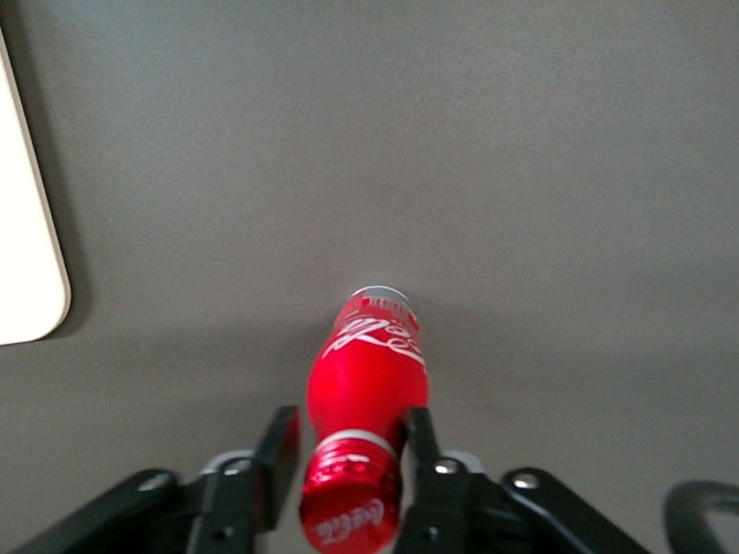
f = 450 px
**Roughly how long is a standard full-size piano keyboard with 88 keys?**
A full-size piano keyboard is about 1.2 metres long.

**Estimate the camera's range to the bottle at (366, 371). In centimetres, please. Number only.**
15.7

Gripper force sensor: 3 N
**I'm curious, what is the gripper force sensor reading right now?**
3 N

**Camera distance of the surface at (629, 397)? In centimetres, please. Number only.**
30.0

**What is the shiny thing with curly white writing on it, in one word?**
Bottle

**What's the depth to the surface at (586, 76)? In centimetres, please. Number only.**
26.7

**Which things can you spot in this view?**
Coca-Cola bottle, black gripper, white rounded-corner object, grey surface

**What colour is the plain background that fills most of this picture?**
The background is grey.

